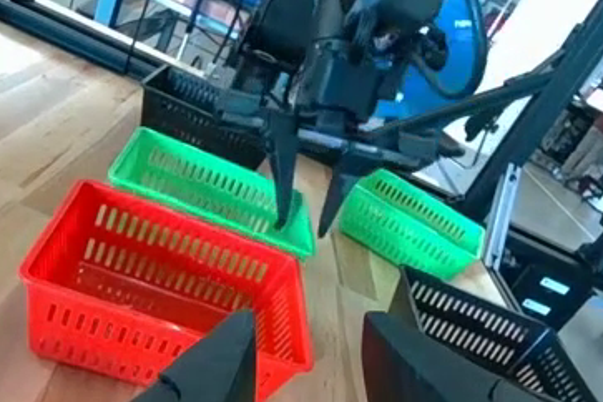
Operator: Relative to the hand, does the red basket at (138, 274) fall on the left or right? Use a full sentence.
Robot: To bring the tool in line with the red basket at (138, 274), nudge it left.
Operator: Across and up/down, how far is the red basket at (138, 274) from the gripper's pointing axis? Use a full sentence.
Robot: Aligning the claw with the red basket at (138, 274) in the tool frame takes 10.2 centimetres left and 9.2 centimetres down.
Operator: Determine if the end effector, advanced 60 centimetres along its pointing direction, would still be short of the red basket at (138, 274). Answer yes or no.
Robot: No.
